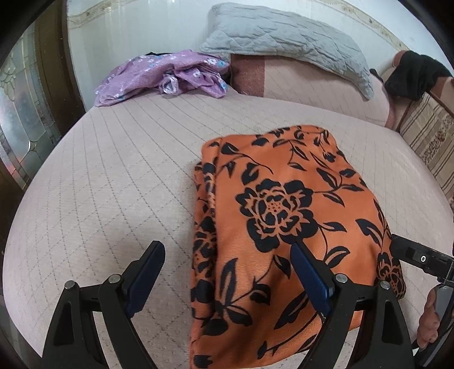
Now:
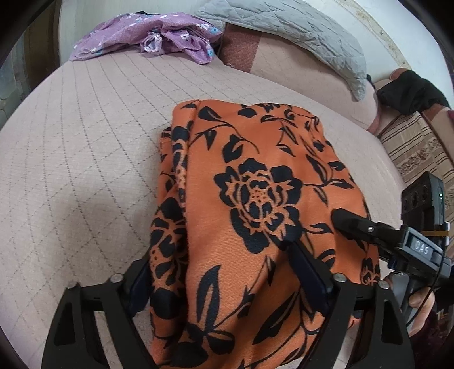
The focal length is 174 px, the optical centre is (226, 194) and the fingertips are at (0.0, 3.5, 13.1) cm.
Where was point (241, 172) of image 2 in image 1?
[258, 190]
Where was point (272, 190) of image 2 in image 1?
[286, 200]
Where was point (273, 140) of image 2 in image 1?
[284, 160]
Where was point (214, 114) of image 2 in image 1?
[233, 148]
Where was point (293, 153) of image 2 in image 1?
[304, 168]
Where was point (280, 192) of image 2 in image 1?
[294, 199]
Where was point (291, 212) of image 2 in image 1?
[305, 213]
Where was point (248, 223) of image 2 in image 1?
[261, 230]
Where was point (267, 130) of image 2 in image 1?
[279, 153]
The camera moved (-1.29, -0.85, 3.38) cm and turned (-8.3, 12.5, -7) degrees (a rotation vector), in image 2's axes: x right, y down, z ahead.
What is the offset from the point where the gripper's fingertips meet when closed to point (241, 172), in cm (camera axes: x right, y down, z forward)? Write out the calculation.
In image 1: (258, 190)
Lens distortion: small
Without the rotation = (258, 190) rotated by (8.3, -12.5, 7) degrees = (222, 166)
Parallax in x = 222 − 241 = -19 px
Pixels from centre = 222 − 226 = -4 px
Depth = (focal length × move right − pixels from centre × move ahead) / parallax = (174 × (-1.29) − (-4) × 3.38) / (-19) = (-224.46 − (-13.52)) / (-19) = -210.94 / (-19) = 11.1 cm
Right of the camera = (x − centre x) × depth / focal length = (241 − 226) × 11.1 / 174 = 1.0 cm
Down from the camera = (y − centre y) × depth / focal length = (172 − 194) × 11.1 / 174 = -1.4 cm
Offset = (right, down, depth) − fingertips = (1.0, -1.4, 11.1) − (0.0, 3.5, 13.1) = (1.0, -4.9, -2.0) cm
Between the fingers? no
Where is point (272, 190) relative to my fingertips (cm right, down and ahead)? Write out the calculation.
In image 1: (286, 200)
Lens distortion: too large to triangulate
Depth by eye ≈ 11.9 cm
Right of the camera = (x − centre x) × depth / focal length = (272 − 226) × 11.9 / 174 = 3.1 cm
Down from the camera = (y − centre y) × depth / focal length = (190 − 194) × 11.9 / 174 = -0.3 cm
Offset = (right, down, depth) − fingertips = (3.1, -0.3, 11.9) − (0.0, 3.5, 13.1) = (3.1, -3.8, -1.2) cm
Between the fingers? no
